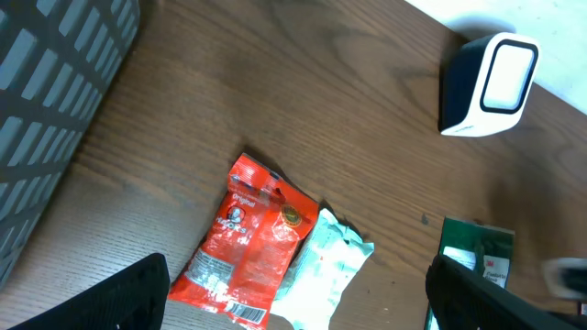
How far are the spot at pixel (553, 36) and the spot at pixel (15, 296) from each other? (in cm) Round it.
67 cm

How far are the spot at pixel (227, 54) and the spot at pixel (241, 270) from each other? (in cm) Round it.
23 cm

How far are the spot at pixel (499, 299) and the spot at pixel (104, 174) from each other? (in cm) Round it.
33 cm

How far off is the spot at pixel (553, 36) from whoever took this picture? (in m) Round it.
0.39 m

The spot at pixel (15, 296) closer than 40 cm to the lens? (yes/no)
Yes

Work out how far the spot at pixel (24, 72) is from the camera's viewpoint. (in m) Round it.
0.13 m

